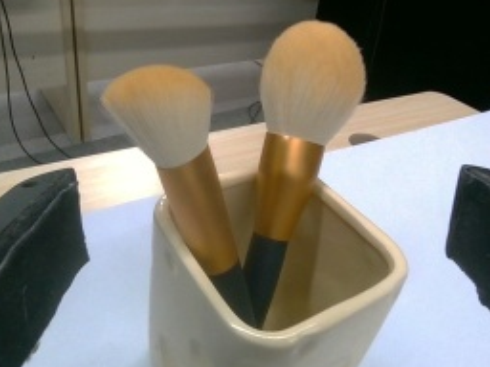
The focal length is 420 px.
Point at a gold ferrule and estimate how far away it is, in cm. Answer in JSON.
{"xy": [289, 155], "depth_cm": 17.7}
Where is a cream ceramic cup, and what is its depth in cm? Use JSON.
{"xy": [343, 274], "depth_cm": 18.9}
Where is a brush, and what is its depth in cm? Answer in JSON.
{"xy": [312, 77], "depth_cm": 16.7}
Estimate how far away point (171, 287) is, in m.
0.16
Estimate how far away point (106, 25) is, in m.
1.36
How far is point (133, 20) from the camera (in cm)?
139.8
